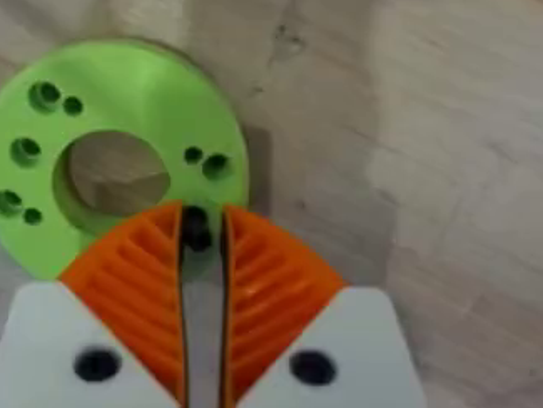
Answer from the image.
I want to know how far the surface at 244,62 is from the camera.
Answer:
20.0 centimeters.
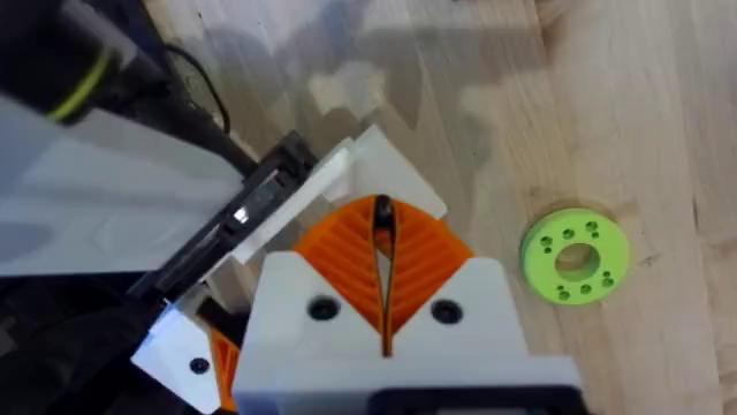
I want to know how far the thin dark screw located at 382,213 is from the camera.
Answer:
18.3 centimeters.
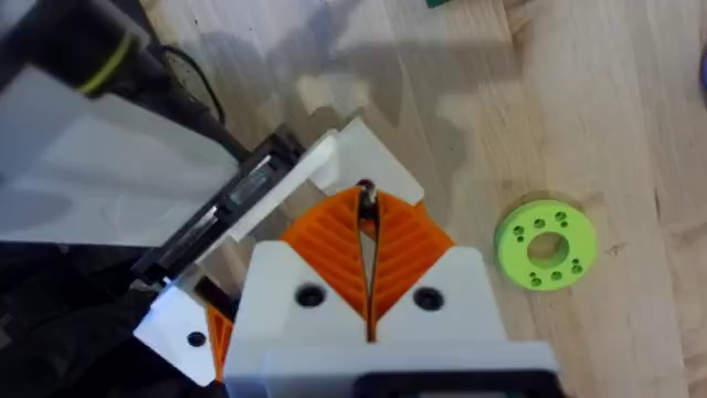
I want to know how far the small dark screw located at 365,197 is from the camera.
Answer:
18.5 centimeters.
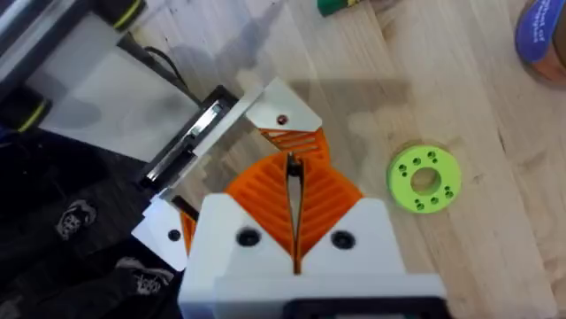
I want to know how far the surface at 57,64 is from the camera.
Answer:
14.6 centimeters.
